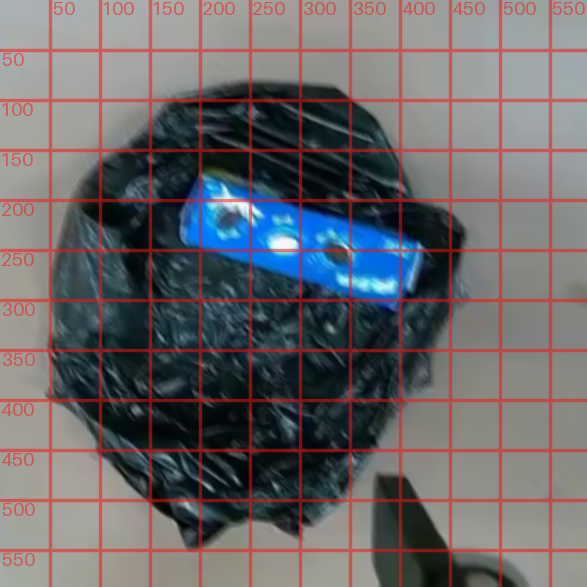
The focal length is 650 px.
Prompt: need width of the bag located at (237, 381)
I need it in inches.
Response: roughly 13.4 in

